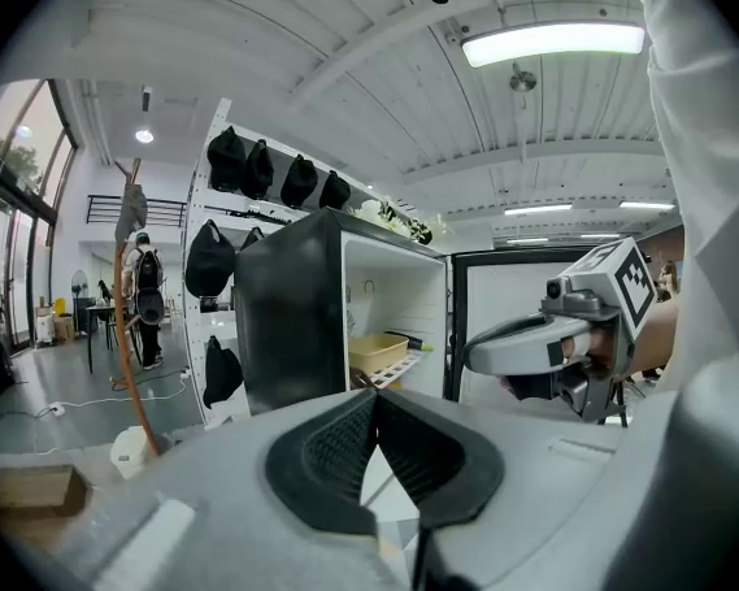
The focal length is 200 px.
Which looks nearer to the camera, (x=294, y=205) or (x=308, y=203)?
(x=294, y=205)

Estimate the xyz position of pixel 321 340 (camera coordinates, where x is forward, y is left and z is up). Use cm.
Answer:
(20.7, 5.2, -4.9)

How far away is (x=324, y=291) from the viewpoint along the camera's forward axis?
7.77 inches

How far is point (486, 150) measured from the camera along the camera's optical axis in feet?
6.516

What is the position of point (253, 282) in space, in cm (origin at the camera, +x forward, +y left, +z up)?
(30.6, 19.6, 2.2)

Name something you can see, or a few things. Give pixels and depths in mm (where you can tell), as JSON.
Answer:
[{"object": "person", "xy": [148, 342]}, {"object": "container", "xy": [381, 351], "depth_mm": 404}]

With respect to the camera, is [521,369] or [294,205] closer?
[521,369]

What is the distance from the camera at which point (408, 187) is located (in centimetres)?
305.2

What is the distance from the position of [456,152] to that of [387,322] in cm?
276.1

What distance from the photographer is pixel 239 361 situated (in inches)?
25.27

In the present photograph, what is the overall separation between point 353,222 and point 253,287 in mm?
212

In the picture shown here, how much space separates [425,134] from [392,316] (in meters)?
2.415

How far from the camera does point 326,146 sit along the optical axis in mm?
1797

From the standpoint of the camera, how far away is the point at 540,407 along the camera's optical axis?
33.2 cm

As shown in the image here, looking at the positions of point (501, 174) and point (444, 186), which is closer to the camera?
point (501, 174)

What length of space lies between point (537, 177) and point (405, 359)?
3880 millimetres

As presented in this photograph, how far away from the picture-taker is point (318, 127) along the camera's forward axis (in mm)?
1582

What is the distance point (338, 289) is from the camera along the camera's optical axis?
201 millimetres
